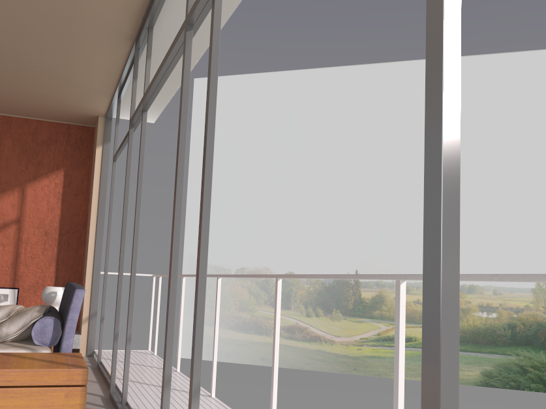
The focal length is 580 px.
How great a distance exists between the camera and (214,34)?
8.80 ft

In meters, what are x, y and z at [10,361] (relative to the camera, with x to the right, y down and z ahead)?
(-1.34, 0.80, 2.90)

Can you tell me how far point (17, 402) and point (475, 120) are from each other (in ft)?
73.4

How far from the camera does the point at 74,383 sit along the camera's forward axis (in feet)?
9.10

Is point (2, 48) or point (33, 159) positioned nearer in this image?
point (2, 48)

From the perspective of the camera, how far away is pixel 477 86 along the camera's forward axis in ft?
75.0

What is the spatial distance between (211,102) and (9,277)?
6.09 meters

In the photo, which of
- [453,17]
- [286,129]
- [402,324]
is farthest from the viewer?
[286,129]

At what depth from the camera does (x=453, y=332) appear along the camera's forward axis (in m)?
0.92

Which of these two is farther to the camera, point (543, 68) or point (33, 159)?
point (543, 68)

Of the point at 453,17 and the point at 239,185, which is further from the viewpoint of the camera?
the point at 239,185

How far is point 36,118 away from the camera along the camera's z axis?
26.1 feet

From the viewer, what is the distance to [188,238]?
25.8 m

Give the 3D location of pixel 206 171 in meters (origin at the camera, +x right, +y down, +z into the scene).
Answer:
(-0.30, -0.15, 2.59)

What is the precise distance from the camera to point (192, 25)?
3.09 meters

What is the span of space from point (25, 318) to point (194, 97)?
78.1 ft

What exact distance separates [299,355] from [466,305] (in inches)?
268

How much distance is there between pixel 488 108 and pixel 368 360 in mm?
10827

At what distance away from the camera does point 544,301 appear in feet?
69.0

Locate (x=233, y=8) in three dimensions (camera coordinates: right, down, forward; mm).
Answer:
(-308, -1540, 4574)

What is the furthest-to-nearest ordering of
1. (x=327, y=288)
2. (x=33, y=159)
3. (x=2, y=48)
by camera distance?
(x=327, y=288) > (x=33, y=159) > (x=2, y=48)

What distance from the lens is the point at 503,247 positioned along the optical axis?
854 inches

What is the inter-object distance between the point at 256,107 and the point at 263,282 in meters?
7.72
